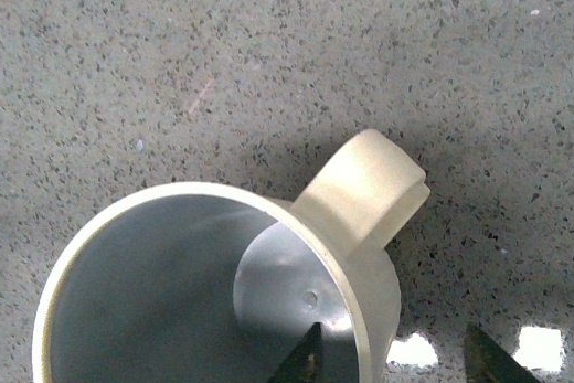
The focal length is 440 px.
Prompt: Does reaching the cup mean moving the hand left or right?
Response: left

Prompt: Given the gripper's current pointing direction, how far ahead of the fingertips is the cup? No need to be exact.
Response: approximately 26 mm

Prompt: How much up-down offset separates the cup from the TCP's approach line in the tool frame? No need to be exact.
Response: down: 26 mm

